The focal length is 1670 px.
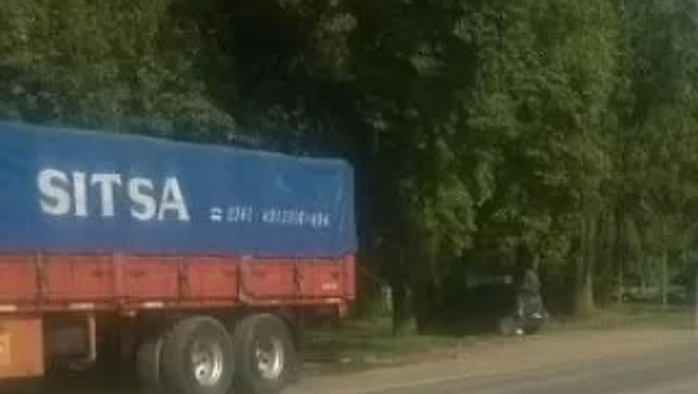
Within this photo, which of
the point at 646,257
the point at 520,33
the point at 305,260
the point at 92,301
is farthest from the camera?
the point at 646,257

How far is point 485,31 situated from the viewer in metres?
30.1

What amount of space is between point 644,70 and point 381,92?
26.1 metres

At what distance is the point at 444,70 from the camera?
30.5m

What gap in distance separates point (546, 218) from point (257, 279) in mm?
21045

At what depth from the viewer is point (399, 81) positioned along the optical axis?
1229 inches

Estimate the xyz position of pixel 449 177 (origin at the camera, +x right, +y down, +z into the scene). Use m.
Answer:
(2.18, -0.43, 36.37)

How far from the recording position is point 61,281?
21508 mm

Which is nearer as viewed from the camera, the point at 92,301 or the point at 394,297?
the point at 92,301

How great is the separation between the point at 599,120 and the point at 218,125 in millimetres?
19467

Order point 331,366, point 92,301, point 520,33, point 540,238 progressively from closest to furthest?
point 92,301, point 331,366, point 520,33, point 540,238

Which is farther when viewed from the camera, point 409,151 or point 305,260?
point 409,151

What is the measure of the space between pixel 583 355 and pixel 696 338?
1010 cm

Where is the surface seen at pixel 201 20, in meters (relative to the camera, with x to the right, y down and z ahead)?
(-2.64, -3.16, 30.64)

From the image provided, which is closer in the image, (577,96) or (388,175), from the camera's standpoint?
(388,175)

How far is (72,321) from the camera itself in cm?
2211

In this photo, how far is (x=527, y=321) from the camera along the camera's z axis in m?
48.0

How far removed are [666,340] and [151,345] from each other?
76.2 ft

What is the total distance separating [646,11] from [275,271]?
109 feet

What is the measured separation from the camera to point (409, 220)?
36763 millimetres

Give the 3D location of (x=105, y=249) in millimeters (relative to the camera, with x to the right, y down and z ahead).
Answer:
(-3166, 690, 22219)

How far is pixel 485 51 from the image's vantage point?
30.6 metres

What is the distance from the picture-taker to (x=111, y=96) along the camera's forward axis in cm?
2616
